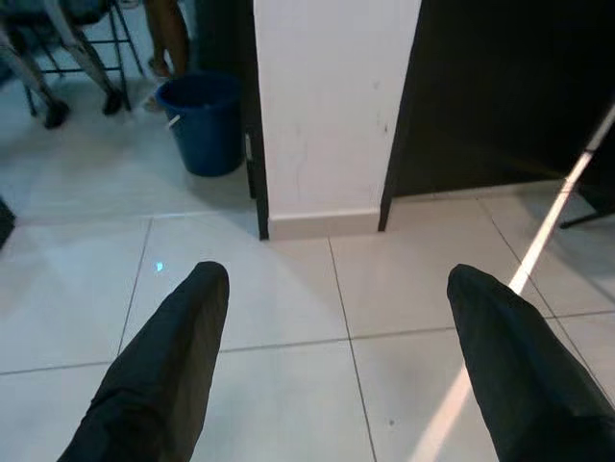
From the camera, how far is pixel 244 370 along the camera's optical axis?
893 mm

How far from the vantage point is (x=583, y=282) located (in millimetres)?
1110

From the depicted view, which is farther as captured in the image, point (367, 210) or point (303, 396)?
point (367, 210)

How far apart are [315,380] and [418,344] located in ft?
0.88

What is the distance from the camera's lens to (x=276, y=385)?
871mm

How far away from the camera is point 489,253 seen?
1.17 meters

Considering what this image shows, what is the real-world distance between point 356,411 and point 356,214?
0.54m

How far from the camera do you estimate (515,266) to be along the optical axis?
1143 mm

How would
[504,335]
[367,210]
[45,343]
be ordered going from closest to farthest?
[504,335] → [45,343] → [367,210]

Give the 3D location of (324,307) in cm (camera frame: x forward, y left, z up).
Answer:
(101.6, -3.5, -19.5)

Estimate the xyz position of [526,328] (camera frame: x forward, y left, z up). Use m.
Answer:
(0.075, -0.041, -0.019)

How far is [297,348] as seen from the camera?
934mm

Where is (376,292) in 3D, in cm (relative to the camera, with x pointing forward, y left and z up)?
(105.7, -17.6, -16.2)

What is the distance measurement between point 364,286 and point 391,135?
402 millimetres

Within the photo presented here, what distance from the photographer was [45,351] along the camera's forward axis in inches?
35.44

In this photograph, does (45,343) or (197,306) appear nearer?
(197,306)

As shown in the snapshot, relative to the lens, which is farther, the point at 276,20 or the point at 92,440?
the point at 276,20

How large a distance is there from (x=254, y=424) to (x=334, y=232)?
1.892ft

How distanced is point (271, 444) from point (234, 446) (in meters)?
0.07

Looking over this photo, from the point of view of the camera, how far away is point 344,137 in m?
0.96

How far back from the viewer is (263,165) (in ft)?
3.24

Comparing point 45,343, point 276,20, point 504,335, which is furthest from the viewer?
point 45,343

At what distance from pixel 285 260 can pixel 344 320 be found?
9.76 inches
